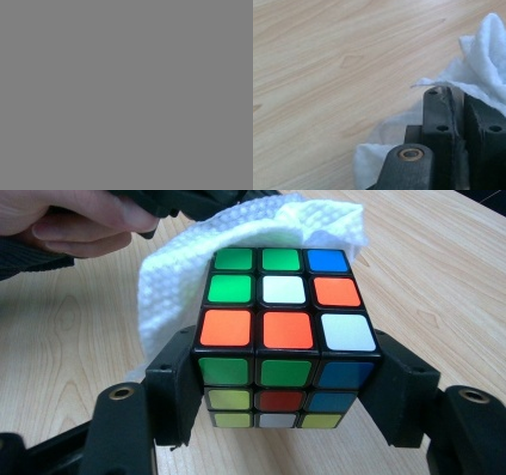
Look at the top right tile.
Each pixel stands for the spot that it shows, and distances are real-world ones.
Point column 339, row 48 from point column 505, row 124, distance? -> 0.195m
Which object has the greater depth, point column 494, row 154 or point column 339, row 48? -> point column 339, row 48
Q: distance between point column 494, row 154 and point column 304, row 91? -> 0.176m
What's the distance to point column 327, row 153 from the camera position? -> 0.194m
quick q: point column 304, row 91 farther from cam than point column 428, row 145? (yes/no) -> yes
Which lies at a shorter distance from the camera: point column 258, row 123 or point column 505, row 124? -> point column 505, row 124
